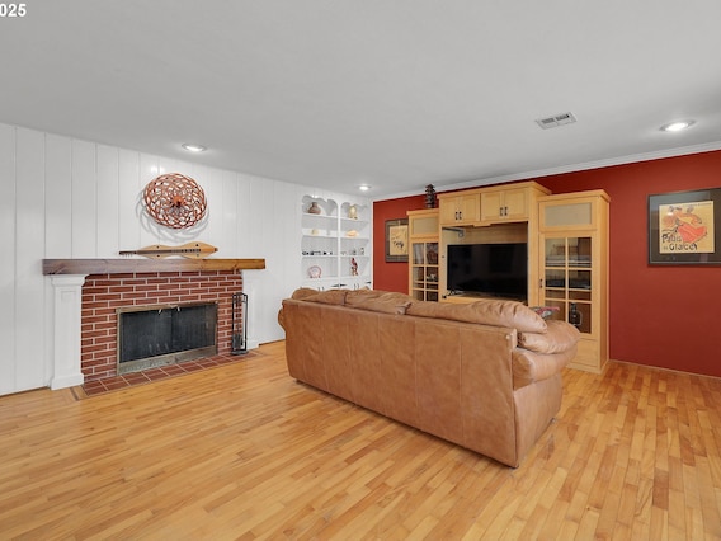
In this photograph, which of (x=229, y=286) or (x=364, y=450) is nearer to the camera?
(x=364, y=450)

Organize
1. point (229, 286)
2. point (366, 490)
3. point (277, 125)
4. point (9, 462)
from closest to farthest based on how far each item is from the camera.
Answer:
point (366, 490) → point (9, 462) → point (277, 125) → point (229, 286)

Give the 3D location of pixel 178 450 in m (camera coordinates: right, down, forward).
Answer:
(-1.14, 1.13, 2.30)

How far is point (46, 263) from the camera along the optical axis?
3310mm

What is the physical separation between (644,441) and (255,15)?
334 cm

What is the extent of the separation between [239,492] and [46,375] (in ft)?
8.98

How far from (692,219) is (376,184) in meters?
3.75

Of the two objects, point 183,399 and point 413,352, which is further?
point 183,399

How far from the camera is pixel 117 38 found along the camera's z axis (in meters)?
1.89

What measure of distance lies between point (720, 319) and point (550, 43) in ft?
11.2

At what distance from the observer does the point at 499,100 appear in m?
2.53

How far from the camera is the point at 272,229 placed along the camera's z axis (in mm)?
5117

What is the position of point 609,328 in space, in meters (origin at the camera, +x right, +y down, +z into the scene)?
(2.89, 0.67, 4.03)

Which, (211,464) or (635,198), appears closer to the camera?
(211,464)

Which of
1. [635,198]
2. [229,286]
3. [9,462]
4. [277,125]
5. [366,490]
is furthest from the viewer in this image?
[229,286]

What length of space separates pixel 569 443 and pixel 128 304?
420 centimetres

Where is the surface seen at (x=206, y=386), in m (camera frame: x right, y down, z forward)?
(-1.45, 1.10, 3.44)

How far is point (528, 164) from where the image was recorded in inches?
165

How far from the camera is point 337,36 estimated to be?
1.84 meters

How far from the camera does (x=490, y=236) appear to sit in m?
4.80

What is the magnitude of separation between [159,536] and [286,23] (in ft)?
7.90

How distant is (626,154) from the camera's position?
3.74m

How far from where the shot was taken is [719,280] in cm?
338
